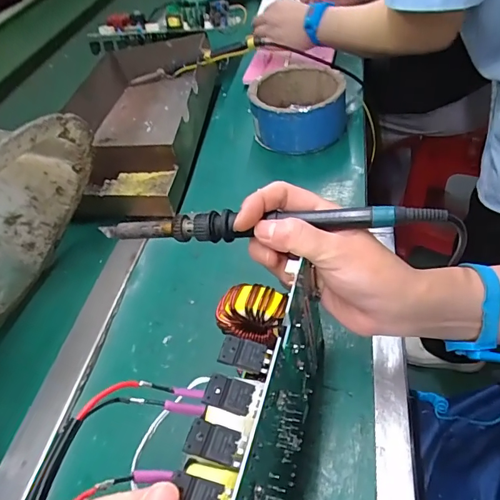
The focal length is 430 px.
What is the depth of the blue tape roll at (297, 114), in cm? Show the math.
Edges: (250, 108), (346, 108)
Physical size ≈ 12.8 cm
Size in the image = 346 - 250 = 96 px
Distance = focal length · physical size / size in the image = 430 · 12.8 / 96 = 57.3 cm
